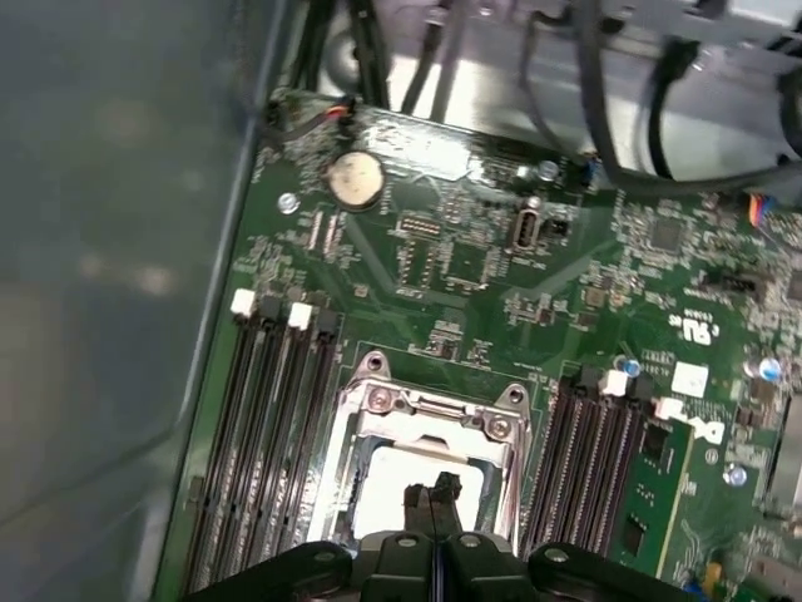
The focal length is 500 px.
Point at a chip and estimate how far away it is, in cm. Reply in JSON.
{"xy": [667, 232], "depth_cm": 19.5}
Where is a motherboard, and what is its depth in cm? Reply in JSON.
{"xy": [446, 304], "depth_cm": 19.3}
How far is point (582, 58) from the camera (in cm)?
13.3
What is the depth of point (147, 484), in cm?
16.9
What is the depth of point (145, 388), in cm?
15.1
